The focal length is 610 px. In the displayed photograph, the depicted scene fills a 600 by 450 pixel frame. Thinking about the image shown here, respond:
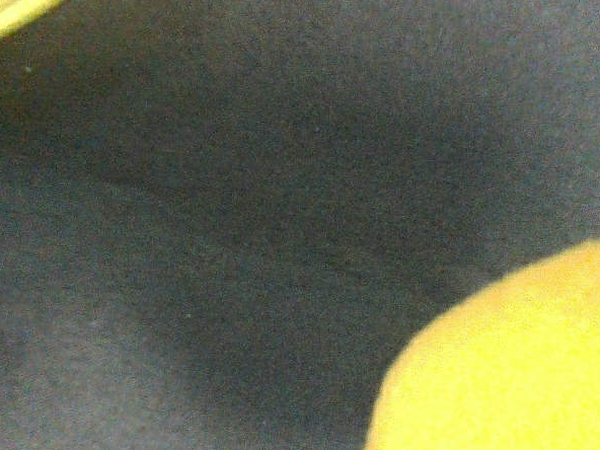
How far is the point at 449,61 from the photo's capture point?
140 mm

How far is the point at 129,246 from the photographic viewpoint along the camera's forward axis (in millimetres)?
143

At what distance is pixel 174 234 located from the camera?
0.143 m

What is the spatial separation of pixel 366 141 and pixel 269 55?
30 millimetres

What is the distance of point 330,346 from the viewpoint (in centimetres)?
14.3

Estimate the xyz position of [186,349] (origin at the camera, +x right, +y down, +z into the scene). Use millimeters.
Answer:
(-26, 29, 144)

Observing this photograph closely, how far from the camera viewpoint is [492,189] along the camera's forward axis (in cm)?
14.1

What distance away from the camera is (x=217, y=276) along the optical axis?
5.63 inches

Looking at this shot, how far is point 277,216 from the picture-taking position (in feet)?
0.467

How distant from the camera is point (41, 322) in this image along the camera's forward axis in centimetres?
14.4

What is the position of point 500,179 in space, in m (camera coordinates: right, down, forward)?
(0.046, -0.010, 0.141)

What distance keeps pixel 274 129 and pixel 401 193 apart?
3.3 cm

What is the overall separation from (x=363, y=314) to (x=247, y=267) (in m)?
0.029

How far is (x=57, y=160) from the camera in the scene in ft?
0.469

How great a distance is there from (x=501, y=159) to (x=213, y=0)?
0.075 m

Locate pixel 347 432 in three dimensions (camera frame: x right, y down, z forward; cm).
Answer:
(1.1, 4.8, 14.4)

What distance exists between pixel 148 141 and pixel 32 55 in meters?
0.033
